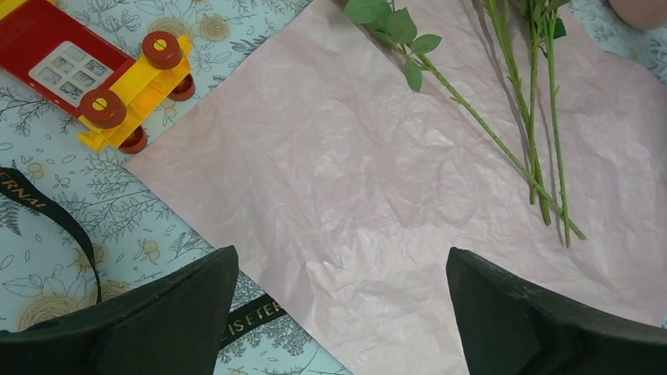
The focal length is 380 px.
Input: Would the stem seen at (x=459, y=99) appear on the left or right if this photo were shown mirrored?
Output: left
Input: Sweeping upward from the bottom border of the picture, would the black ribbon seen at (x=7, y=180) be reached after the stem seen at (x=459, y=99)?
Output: no
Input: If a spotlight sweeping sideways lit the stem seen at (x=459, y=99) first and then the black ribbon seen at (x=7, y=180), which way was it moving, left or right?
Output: left
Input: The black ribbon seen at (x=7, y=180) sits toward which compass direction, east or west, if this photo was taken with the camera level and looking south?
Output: east
